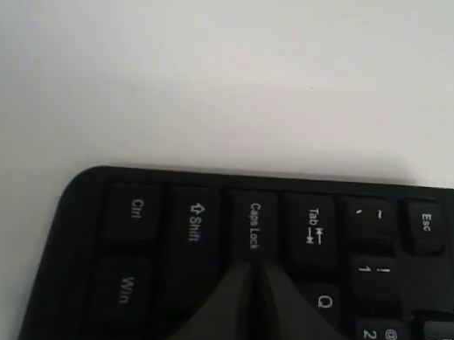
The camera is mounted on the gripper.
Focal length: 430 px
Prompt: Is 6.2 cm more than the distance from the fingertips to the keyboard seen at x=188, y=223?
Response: yes

